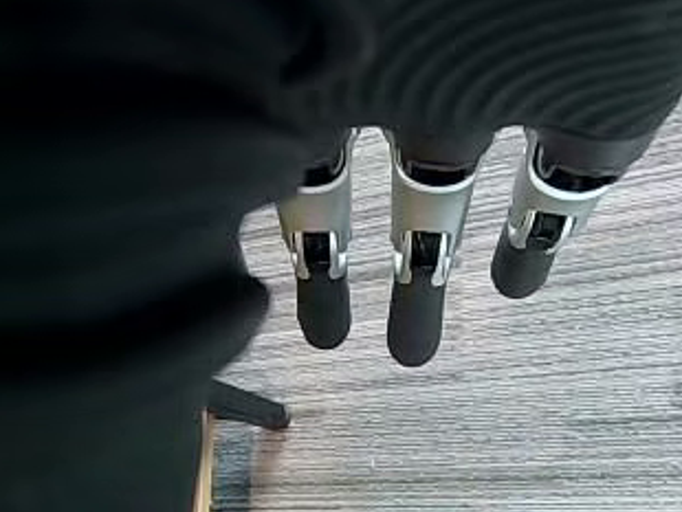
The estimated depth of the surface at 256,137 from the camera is 5cm.
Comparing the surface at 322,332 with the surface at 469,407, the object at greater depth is the surface at 469,407.
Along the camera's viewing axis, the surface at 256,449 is 66cm out.
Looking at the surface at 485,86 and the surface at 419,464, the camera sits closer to the surface at 485,86.
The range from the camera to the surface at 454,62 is 7cm.
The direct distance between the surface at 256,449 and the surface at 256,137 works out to 64cm.
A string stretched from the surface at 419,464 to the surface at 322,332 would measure 45cm.
